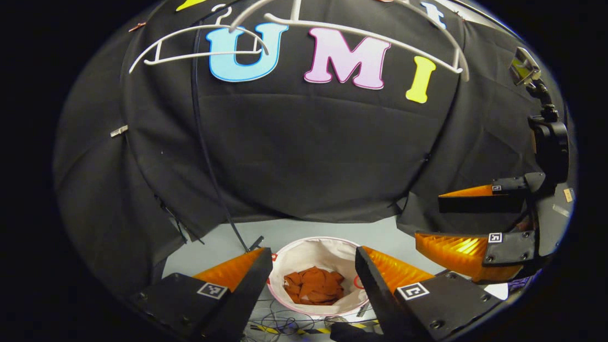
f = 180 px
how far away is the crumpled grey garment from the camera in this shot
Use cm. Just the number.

No crumpled grey garment visible

From where this photo was taken, how far away is the rust-orange garment (cm)? Just the number.

72.4

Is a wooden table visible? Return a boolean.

False

Of the white laundry hamper and the spot at pixel (x=214, y=81), which is a longer way from the camera?

white laundry hamper

